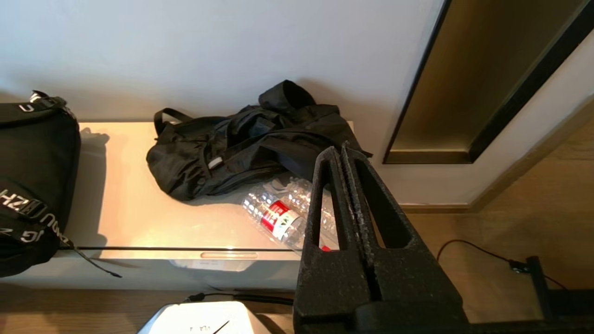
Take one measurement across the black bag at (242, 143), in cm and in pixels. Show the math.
Real span ≈ 43.8 cm
Opposite edges: (148, 166), (343, 119)
Apparent span = sqrt((343 - 148)^2 + (166 - 119)^2) = 201 px
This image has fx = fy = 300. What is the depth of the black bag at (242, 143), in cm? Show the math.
Distance from the camera = focal length * real span / apparent span = 300 * 43.8 / 201 = 65.4 cm
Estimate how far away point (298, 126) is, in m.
0.61
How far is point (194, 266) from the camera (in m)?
0.68
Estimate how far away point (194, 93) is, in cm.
70.9
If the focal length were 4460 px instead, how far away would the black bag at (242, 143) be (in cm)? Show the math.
Distance from the camera = focal length * real span / apparent span = 4460 * 43.8 / 201 = 971.9 cm
